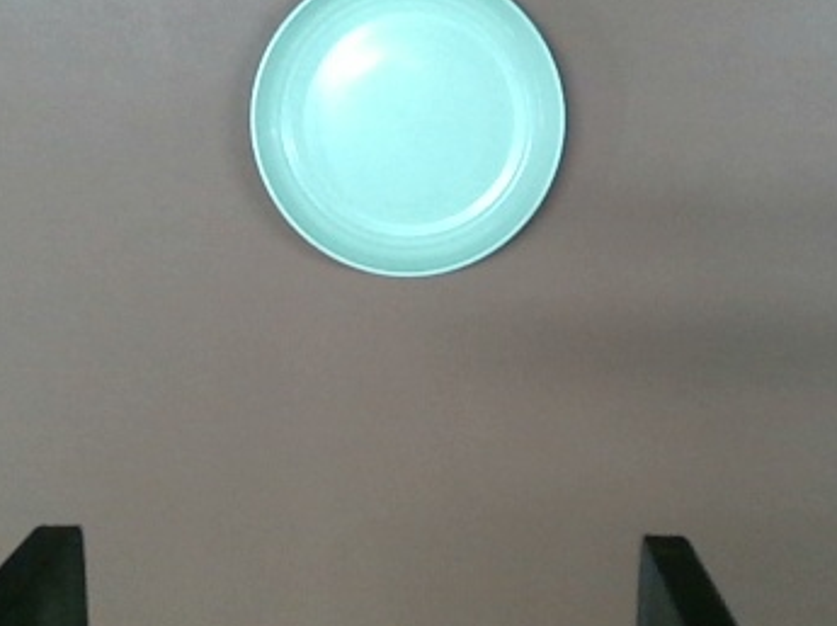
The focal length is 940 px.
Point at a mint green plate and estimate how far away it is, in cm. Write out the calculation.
Pixel: (406, 88)
Edge pixels: (251, 118), (564, 118)
Size in pixels = 564 − 251 = 313 px
Physical size ≈ 19.9 cm
Depth = focal length × physical size / size in pixels = 940 × 19.9 / 313 = 59.8 cm
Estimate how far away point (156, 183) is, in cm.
62.8
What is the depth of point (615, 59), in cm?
61.5
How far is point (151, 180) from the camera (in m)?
0.628
